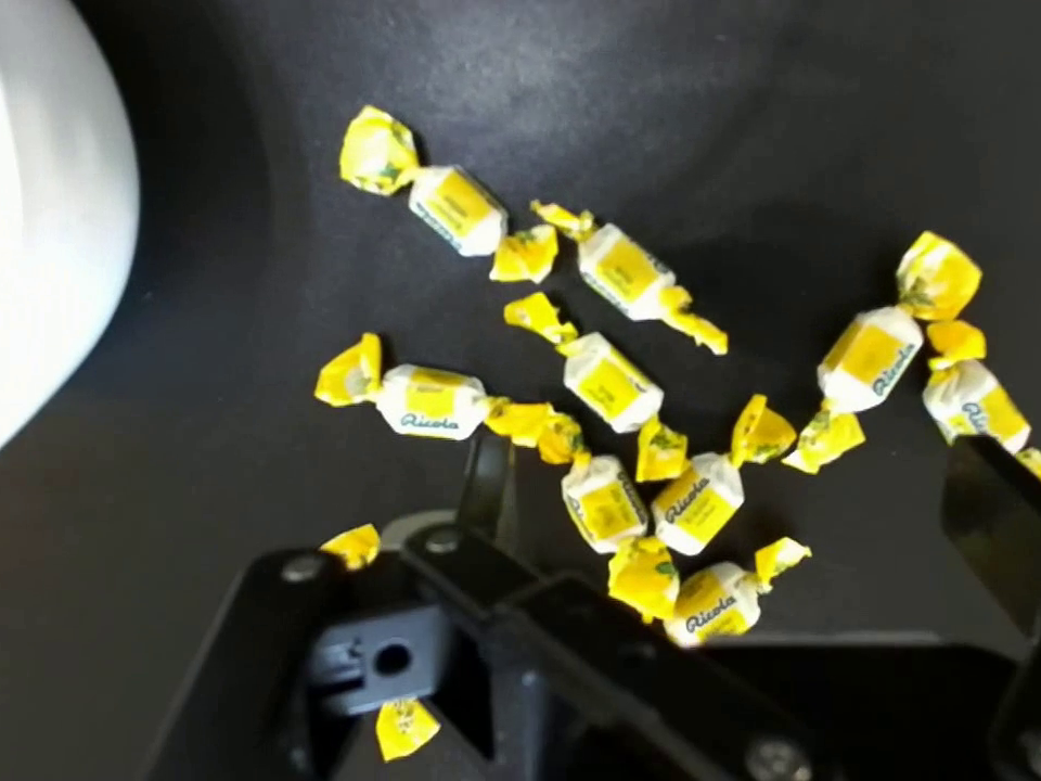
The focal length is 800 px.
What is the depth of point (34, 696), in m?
0.238
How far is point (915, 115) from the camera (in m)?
0.184
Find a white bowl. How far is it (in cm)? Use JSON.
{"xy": [45, 253], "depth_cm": 13.3}
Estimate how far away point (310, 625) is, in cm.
9.6
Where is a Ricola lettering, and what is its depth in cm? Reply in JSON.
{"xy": [705, 616], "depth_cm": 20.1}
